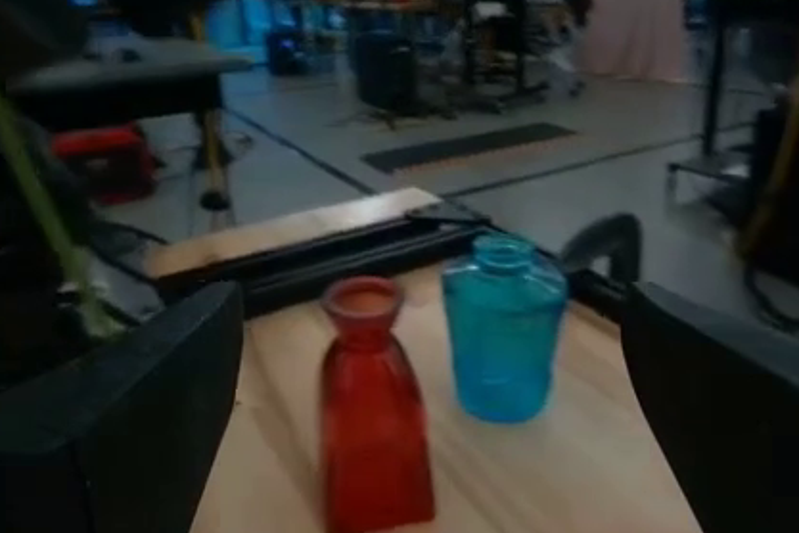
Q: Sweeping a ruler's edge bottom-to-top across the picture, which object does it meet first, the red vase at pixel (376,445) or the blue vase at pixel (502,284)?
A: the red vase
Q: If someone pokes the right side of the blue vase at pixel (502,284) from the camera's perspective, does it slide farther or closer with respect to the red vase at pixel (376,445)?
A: closer
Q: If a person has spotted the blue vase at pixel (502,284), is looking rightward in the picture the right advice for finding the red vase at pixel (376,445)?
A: no
